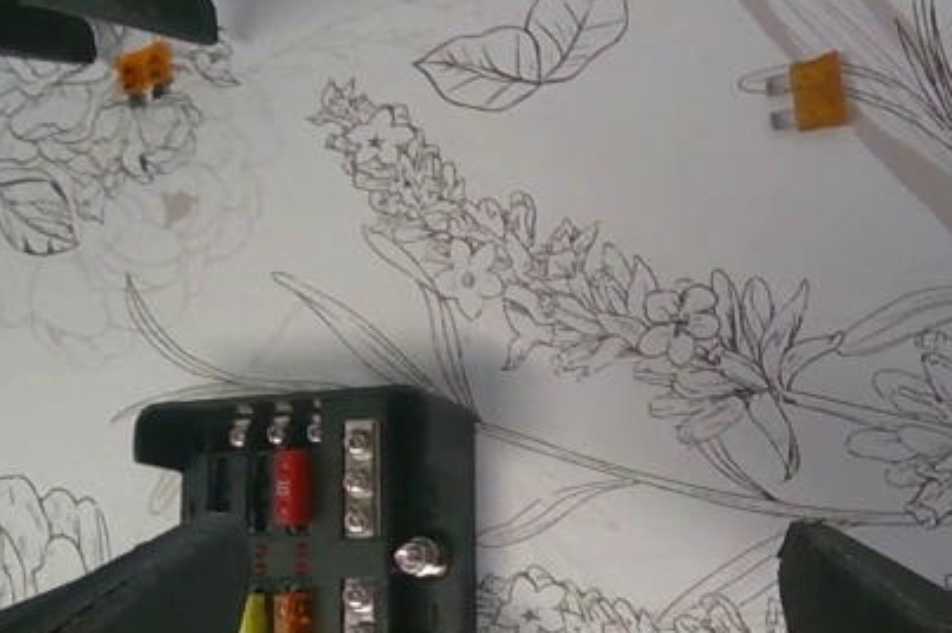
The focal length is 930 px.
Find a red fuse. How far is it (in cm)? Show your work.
Location: (291, 464)
Endpoints: (292, 449), (292, 527)
Size in the image = 527 − 449 = 78 px
True size ≈ 2.0 cm
Depth = focal length × true size ÷ size in the image = 930 × 2.0 ÷ 78 = 23.8 cm
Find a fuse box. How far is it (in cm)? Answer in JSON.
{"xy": [348, 483], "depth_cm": 23.7}
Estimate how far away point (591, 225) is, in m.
0.254
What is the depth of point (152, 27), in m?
0.259
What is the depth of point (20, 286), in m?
0.316
